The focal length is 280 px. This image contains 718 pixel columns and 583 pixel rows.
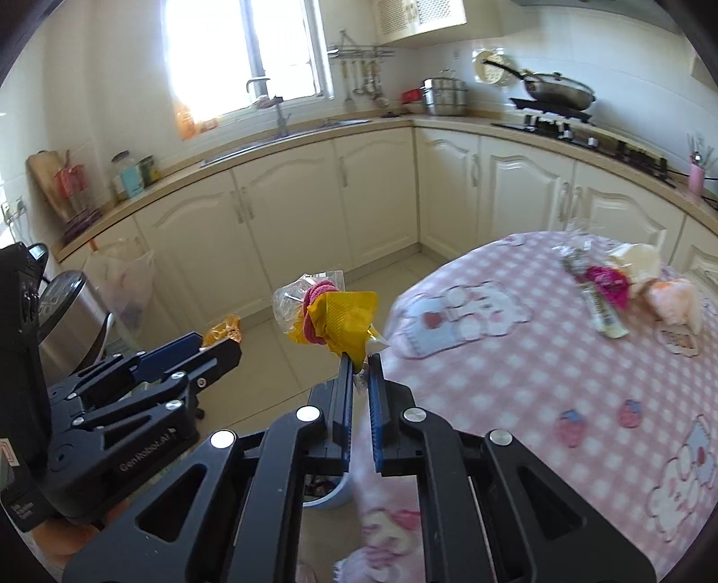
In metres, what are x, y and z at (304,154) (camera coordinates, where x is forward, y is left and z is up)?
(1.012, 0.215, 0.557)

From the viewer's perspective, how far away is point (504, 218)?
97.6 centimetres

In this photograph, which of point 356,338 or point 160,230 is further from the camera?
point 160,230

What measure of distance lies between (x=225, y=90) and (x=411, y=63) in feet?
4.17

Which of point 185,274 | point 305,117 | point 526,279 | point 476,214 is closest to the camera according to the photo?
point 526,279

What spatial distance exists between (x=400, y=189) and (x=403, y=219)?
175 millimetres

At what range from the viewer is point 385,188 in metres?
1.29

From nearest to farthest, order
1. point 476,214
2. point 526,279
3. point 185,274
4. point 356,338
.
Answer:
point 356,338
point 526,279
point 185,274
point 476,214

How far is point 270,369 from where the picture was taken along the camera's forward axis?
3.629ft

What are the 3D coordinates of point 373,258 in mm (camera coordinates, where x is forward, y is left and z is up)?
(1488, -84, 176)

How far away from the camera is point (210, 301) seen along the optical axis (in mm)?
1119

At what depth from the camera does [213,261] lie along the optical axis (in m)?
1.04

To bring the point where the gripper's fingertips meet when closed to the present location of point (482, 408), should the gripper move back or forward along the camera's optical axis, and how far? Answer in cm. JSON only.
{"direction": "forward", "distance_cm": 3.9}

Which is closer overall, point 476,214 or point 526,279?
point 526,279

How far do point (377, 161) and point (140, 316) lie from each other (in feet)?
4.05

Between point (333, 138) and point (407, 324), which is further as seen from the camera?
point (333, 138)

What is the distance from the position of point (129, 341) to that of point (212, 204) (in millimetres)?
593

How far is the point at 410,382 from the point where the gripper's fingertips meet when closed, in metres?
0.08

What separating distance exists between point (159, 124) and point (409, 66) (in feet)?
5.45

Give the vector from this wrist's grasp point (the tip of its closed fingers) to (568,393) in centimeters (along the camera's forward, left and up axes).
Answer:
(2.8, -16.2, -4.2)

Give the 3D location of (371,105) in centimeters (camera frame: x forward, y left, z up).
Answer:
(154.0, -8.9, 124.1)

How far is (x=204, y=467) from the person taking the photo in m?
0.05

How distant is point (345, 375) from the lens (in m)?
0.10

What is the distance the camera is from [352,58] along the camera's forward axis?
4.273 feet

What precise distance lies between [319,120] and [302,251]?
0.89 meters

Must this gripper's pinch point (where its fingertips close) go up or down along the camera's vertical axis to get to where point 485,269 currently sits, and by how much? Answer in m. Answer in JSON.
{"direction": "up", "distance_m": 0.061}

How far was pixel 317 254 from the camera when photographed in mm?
1293
